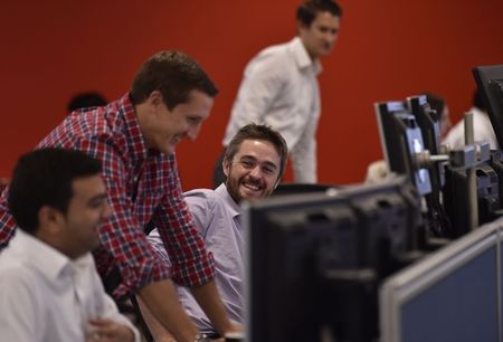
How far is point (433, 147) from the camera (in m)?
3.554
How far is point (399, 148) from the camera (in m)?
3.086
